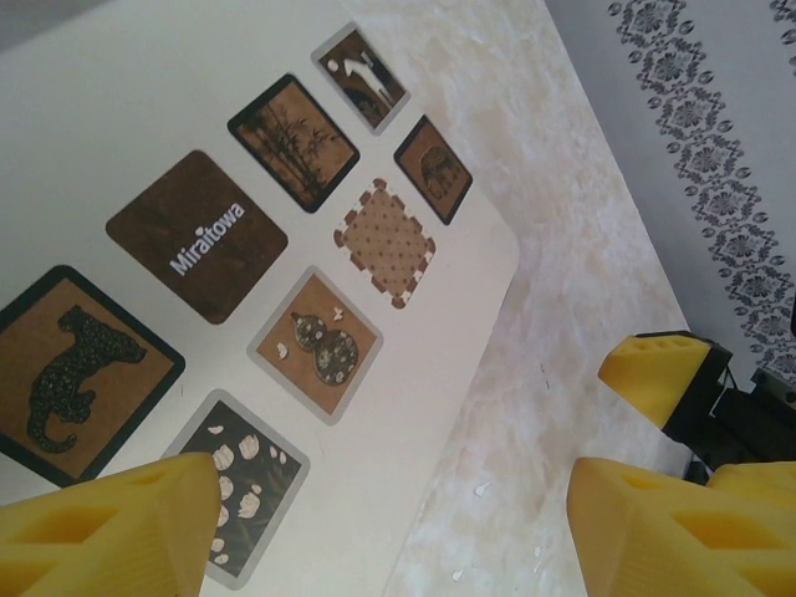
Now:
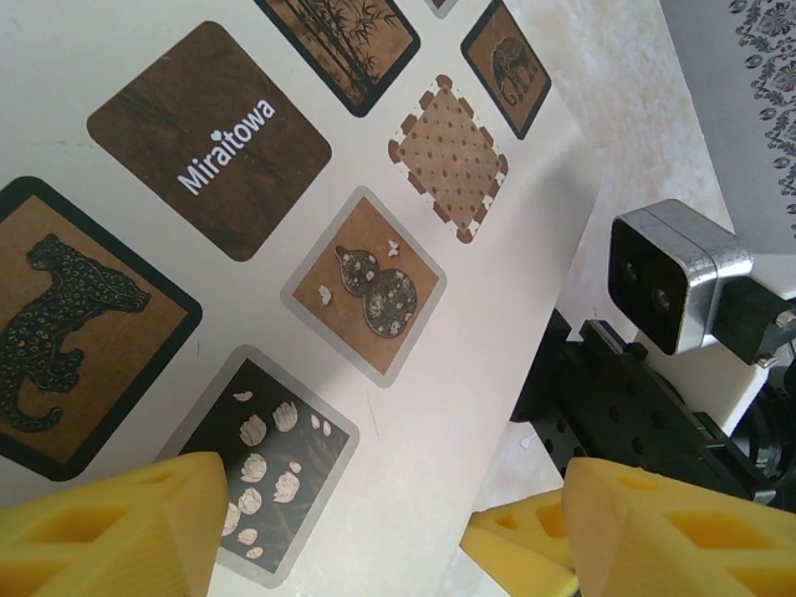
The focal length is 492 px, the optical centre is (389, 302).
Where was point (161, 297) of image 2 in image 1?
[154, 352]
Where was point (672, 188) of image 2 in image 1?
[610, 256]
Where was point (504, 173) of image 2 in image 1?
[432, 252]
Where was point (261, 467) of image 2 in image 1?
[229, 487]
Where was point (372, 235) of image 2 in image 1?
[320, 304]
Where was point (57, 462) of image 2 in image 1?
[71, 476]
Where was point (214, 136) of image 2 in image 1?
[198, 231]
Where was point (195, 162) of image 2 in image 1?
[183, 251]
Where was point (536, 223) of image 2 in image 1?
[463, 291]
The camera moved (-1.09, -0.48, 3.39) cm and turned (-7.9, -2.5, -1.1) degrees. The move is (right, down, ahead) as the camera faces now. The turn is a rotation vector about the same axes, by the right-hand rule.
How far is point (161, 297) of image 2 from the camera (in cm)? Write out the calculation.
Match in image 1: (154, 352)
Lens distortion: small
Corrected for the turn = (154, 352) rotated by (7.9, 2.5, 1.1) degrees = (180, 279)
Parallax in x = 180 - 161 = 19 px
Pixels from centre = 180 - 389 = -209 px
Depth = (focal length * move right - pixels from centre * move ahead) / parallax = (492 * (-1.09) - (-209) * 3.39) / 19 = (-536.28 - (-708.51)) / 19 = 172.23 / 19 = 9.1 cm
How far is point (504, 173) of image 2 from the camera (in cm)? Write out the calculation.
Match in image 1: (432, 252)
Lens distortion: small
Corrected for the turn = (432, 252) rotated by (7.9, 2.5, 1.1) degrees = (457, 183)
Parallax in x = 457 - 504 = -47 px
Pixels from centre = 457 - 389 = 68 px
Depth = (focal length * move right - pixels from centre * move ahead) / parallax = (492 * (-1.09) - 68 * 3.39) / (-47) = (-536.28 - 230.52) / (-47) = -766.8 / (-47) = 16.3 cm
